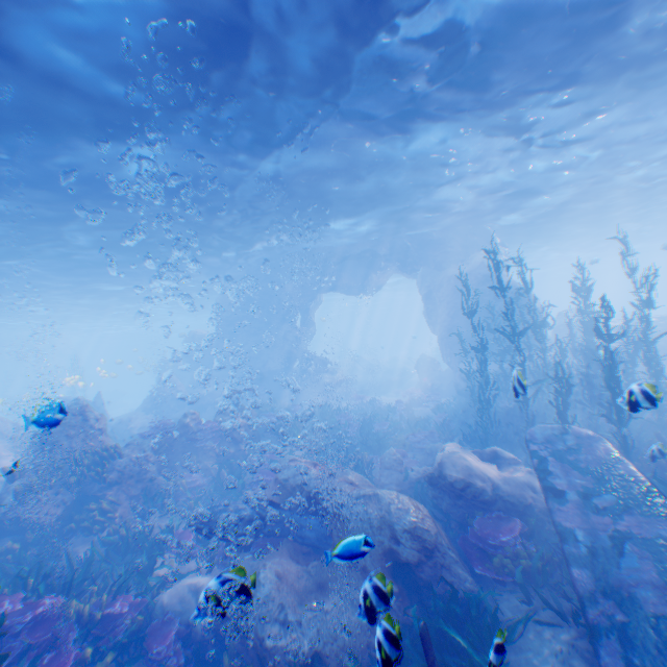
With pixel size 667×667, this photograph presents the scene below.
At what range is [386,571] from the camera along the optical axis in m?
7.18

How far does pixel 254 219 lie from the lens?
18000 millimetres

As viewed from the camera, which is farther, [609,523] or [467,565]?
[467,565]

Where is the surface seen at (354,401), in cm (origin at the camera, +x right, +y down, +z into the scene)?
(194, 621, 3033)

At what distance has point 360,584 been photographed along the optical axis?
714 centimetres

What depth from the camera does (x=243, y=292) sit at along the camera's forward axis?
1123 inches

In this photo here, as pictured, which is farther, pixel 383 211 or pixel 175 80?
pixel 383 211

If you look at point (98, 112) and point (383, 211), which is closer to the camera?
point (98, 112)

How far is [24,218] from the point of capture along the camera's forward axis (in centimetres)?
1446

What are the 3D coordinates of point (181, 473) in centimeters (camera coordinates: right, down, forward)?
(-590, 545, 1298)

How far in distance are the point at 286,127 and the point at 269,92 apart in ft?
5.26

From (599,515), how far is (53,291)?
116ft

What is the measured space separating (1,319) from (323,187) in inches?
1606

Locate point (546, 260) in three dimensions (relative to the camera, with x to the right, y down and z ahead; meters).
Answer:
(29.26, -10.09, 45.78)

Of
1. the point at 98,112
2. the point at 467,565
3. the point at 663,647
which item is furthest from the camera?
the point at 98,112

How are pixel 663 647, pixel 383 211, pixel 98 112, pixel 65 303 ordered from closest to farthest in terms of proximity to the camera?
pixel 663 647 → pixel 98 112 → pixel 383 211 → pixel 65 303

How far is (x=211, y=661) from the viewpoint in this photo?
714 cm

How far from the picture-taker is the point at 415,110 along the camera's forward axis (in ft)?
35.7

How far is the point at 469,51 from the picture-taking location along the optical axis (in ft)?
28.9

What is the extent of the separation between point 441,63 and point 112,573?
53.4ft

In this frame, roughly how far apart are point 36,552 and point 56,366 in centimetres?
4843

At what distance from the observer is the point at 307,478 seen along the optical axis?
980 centimetres

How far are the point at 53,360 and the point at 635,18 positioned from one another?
6189 cm
